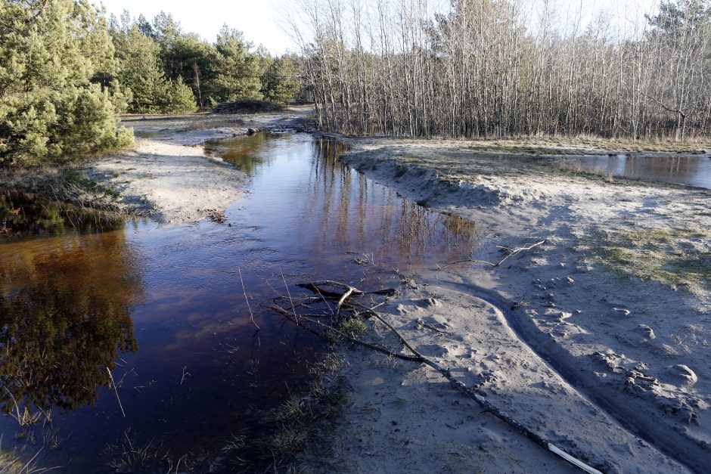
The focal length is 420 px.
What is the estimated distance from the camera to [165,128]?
3641 centimetres

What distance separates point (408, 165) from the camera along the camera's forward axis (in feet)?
55.4

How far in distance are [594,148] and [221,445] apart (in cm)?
2436

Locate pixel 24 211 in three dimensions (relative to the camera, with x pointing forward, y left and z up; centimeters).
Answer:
(1338, 1054, 82)

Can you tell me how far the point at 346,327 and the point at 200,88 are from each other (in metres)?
62.4

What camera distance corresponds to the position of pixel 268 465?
365 centimetres

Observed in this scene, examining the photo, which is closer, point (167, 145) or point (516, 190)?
point (516, 190)

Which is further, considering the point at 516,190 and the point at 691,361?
the point at 516,190

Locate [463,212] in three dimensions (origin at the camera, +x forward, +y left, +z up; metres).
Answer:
(11.72, -3.01, 0.70)

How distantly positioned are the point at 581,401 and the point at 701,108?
32.3m

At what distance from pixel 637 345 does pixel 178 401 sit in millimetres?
5234

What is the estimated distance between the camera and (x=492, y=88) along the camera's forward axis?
26.1m

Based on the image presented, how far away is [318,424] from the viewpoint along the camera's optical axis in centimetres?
409

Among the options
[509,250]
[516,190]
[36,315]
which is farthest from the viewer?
[516,190]

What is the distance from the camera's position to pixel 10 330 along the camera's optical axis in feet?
20.5

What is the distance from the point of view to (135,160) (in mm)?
17766

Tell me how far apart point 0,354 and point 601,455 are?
710 cm

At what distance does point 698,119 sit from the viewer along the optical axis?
27.2 metres

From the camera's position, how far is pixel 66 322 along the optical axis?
6434mm

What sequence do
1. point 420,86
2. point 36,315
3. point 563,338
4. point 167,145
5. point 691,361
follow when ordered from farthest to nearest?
point 420,86 → point 167,145 → point 36,315 → point 563,338 → point 691,361

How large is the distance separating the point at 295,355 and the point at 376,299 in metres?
1.81

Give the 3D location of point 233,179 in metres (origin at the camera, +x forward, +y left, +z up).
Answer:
(16.97, 4.94, 2.32)

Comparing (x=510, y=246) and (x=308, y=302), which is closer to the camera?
(x=308, y=302)
